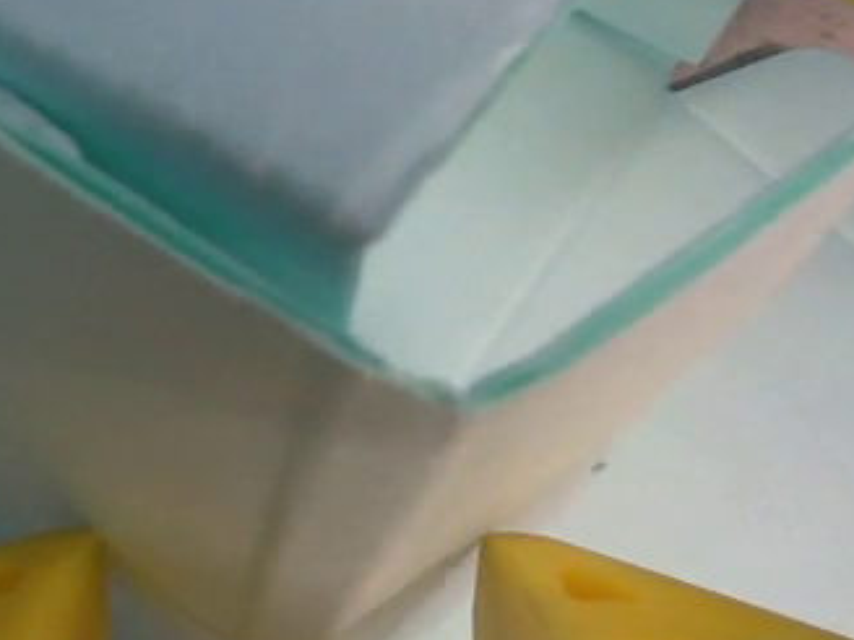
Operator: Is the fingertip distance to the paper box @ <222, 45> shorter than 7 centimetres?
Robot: yes
